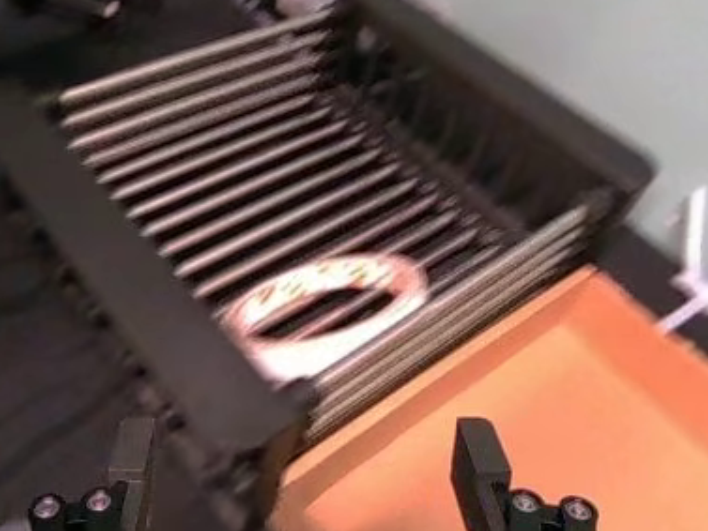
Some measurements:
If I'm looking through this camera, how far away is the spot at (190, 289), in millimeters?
266 mm

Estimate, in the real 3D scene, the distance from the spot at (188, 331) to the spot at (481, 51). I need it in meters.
0.251 m

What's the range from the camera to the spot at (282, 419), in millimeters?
239 mm

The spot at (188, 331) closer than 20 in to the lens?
yes

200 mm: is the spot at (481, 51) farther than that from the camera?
yes

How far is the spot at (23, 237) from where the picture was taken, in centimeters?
37.3 cm

